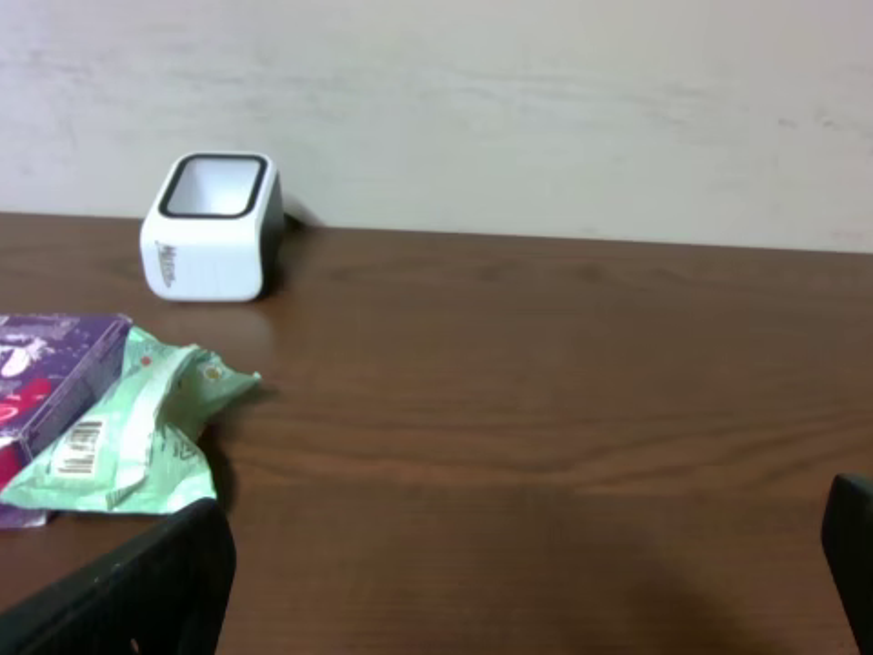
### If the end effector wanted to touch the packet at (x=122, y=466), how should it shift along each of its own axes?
Left: 17.9 centimeters, then down: 10.0 centimeters, then forward: 14.4 centimeters.

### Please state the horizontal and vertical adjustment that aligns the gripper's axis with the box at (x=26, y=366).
Left: 24.4 centimeters, then down: 6.9 centimeters.

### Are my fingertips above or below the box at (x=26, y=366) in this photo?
Below.

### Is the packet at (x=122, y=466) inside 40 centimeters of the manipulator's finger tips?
Yes.

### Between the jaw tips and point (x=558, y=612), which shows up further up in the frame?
The jaw tips.

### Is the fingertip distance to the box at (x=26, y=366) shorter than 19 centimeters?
No.

